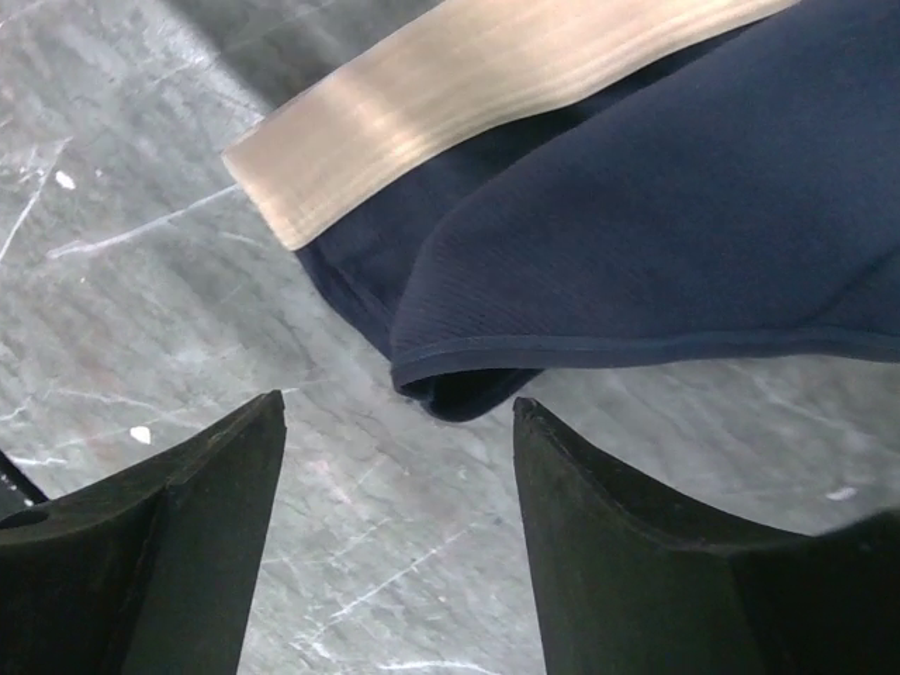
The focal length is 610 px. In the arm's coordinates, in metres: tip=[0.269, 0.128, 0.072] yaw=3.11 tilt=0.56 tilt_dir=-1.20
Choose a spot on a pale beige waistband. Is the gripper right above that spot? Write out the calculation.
Pale beige waistband: at (491, 62)
Spot straight below the gripper: (410, 384)
Gap right in the picture: about 0.015 m
Gap up in the picture: about 0.081 m
Picture right, in the arm's axes = (cos(yaw), sin(yaw)) = (cos(3.11), sin(3.11)) = (-1.000, 0.032)
Picture up, in the arm's axes = (-sin(yaw), cos(yaw)) = (-0.032, -1.000)
Move = gap right * picture right + gap up * picture up = 0.015 * (-1.000, 0.032) + 0.081 * (-0.032, -1.000) = (-0.018, -0.081) m
Goal = tip + move = (0.269, 0.128) + (-0.018, -0.081) = (0.251, 0.047) m
Length of the move = sqrt((-0.018)^2 + (-0.081)^2) = 0.083 m
Lined up (within 0.02 m)? 0.083 >= 0.02, so no
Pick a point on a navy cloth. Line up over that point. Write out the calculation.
Navy cloth: at (743, 210)
Spot straight below the gripper: (410, 384)
Gap right in the picture: about 0.077 m
Gap up in the picture: about 0.048 m
Picture right, in the arm's axes = (cos(yaw), sin(yaw)) = (cos(3.11), sin(3.11)) = (-1.000, 0.032)
Picture up, in the arm's axes = (-sin(yaw), cos(yaw)) = (-0.032, -1.000)
Move = gap right * picture right + gap up * picture up = 0.077 * (-1.000, 0.032) + 0.048 * (-0.032, -1.000) = (-0.079, -0.046) m
Goal = tip + move = (0.269, 0.128) + (-0.079, -0.046) = (0.190, 0.082) m
Length of the move = sqrt((-0.079)^2 + (-0.046)^2) = 0.091 m
Lined up before moving (within 0.02 m)? 0.091 >= 0.02, so no
